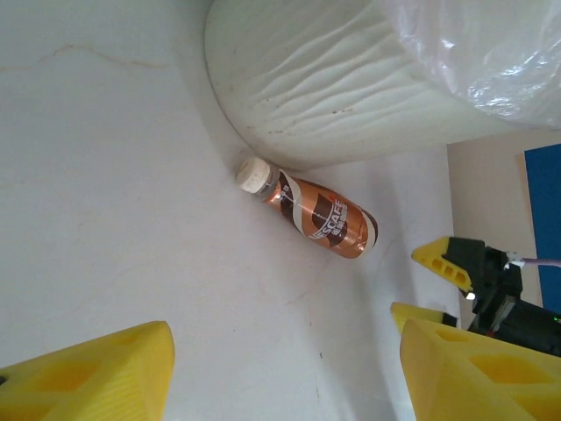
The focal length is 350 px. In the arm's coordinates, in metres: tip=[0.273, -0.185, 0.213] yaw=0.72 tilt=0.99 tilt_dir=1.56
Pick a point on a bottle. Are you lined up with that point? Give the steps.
Bottle: at (311, 212)
Where the gripper would land if lowered vertically: (77, 310)
Offset right in the picture ≈ 0.177 m
Offset up in the picture ≈ 0.084 m
Picture right, in the arm's axes = (cos(yaw), sin(yaw)) = (cos(0.72), sin(0.72)) = (0.752, 0.659)
Picture up, in the arm's axes = (-sin(yaw), cos(yaw)) = (-0.659, 0.752)
Move = offset right × picture right + offset up × picture up = 0.177 × (0.752, 0.659) + 0.084 × (-0.659, 0.752) = (0.078, 0.180) m
Goal = tip + move = (0.273, -0.185) + (0.078, 0.180) = (0.351, -0.005) m
Distance to move = √(0.078² + 0.180²) = 0.196 m
Lined up (within 0.02 m)? 0.196 ≥ 0.02, so no
